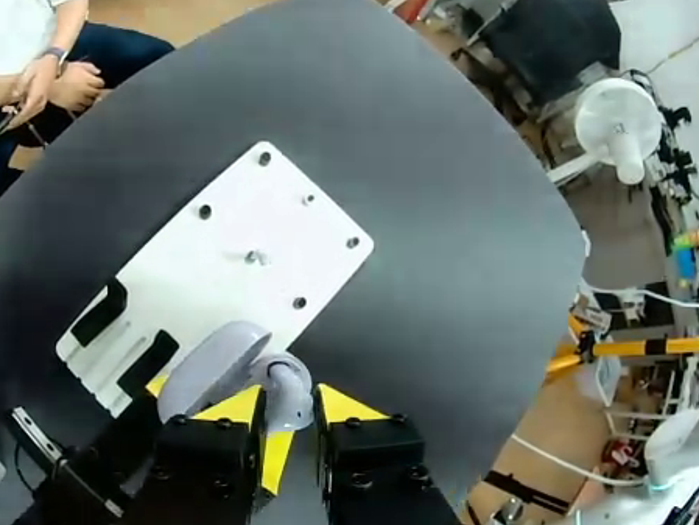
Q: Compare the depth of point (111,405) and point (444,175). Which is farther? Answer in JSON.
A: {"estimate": "point (444,175)"}
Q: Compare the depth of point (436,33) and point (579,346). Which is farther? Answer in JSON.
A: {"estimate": "point (436,33)"}
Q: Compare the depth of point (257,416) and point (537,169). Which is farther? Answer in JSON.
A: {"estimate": "point (537,169)"}
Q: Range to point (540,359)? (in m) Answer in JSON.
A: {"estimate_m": 0.429}
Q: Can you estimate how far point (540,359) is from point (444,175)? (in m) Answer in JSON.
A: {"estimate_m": 0.308}
